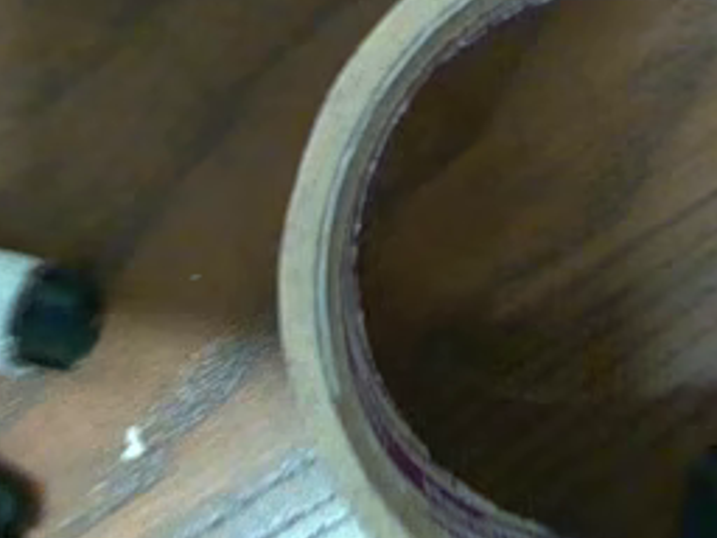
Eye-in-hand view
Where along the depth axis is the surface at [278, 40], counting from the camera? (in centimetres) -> Around 12 cm
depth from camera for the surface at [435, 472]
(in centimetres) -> Around 12 cm
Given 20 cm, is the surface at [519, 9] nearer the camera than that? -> Yes
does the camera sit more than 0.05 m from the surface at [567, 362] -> Yes
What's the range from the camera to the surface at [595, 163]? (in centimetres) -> Around 12 cm
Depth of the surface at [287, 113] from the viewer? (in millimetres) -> Around 125 mm
